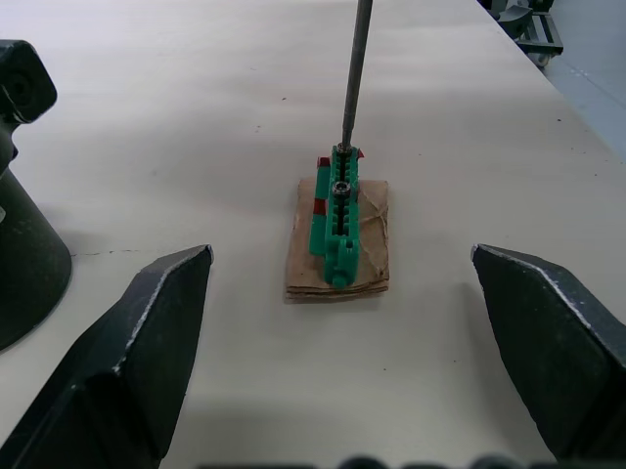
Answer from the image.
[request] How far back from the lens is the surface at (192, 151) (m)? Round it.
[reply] around 0.15 m
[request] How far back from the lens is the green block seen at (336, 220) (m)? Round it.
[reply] around 0.10 m
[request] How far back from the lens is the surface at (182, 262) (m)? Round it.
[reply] around 0.08 m
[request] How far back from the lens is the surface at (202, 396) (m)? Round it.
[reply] around 0.08 m
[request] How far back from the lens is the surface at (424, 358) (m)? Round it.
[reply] around 0.09 m
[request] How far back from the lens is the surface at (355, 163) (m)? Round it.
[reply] around 0.11 m
